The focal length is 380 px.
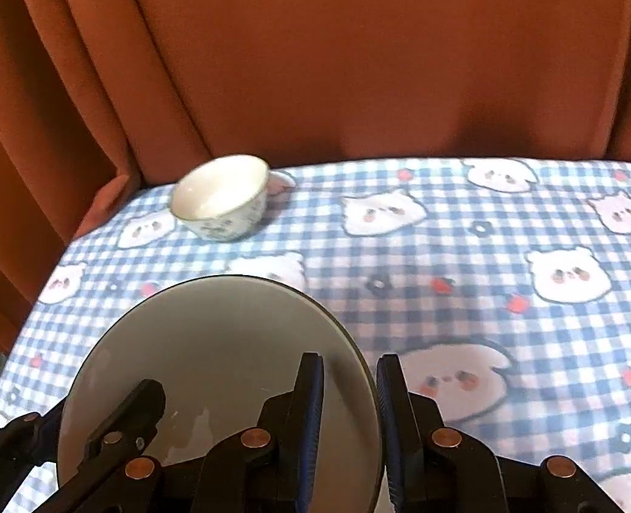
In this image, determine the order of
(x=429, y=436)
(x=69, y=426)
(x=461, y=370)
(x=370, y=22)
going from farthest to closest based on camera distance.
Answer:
(x=370, y=22), (x=461, y=370), (x=69, y=426), (x=429, y=436)

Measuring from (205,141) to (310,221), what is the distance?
212mm

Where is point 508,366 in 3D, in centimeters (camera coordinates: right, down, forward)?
(16.7, 9.6, 28.6)

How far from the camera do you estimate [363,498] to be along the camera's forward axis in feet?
0.28

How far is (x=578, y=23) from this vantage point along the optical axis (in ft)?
0.99

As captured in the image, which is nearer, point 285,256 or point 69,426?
point 69,426

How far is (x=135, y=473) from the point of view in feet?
0.21

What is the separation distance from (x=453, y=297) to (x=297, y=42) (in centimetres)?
34.2

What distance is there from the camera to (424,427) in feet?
0.26

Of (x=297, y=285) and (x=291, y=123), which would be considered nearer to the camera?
(x=297, y=285)

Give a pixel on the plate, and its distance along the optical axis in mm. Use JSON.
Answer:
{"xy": [216, 341], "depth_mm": 136}

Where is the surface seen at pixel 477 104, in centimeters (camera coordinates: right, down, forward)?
(20.9, -20.3, 43.4)

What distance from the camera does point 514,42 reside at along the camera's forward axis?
353mm

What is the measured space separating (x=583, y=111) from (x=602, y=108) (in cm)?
3.2

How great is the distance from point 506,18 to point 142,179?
0.59m

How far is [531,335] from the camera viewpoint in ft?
0.99

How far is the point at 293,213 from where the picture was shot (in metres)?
0.48

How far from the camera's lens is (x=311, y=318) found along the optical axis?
4.52 inches
